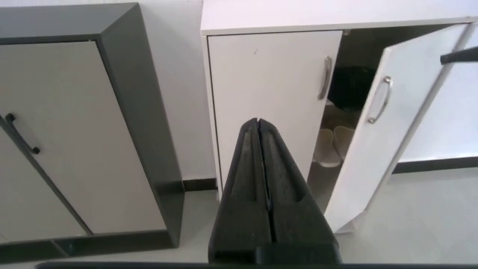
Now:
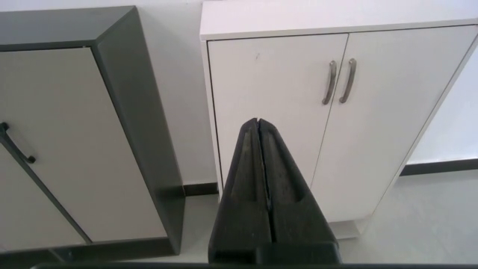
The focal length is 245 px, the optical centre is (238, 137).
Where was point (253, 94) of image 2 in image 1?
[251, 89]
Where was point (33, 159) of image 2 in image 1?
[37, 150]
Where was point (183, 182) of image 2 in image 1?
[182, 177]
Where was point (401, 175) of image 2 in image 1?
[394, 172]
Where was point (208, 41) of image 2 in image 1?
[208, 36]
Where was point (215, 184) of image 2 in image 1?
[214, 179]
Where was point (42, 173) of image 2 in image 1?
[46, 165]
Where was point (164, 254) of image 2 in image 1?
[164, 247]
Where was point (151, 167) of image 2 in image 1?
[152, 160]
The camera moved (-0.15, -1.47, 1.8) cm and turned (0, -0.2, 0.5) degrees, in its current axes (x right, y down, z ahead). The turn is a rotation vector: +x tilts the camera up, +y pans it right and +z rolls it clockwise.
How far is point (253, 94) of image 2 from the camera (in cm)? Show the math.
Match in image 1: (251, 89)
Lens distortion: small
Corrected for the turn = (251, 89) rotated by (0, 0.2, -0.5) degrees = (251, 89)
Shift in y = 89 − 94 = -5 px, too small to triangulate
Estimated depth ≈ 48.8 cm
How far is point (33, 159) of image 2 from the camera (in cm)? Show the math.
Match in image 1: (37, 150)
Lens distortion: small
Corrected for the turn = (37, 150) rotated by (0, 0.2, -0.5) degrees = (39, 152)
Shift in y = 152 − 159 = -7 px, too small to triangulate
Estimated depth ≈ 53.7 cm
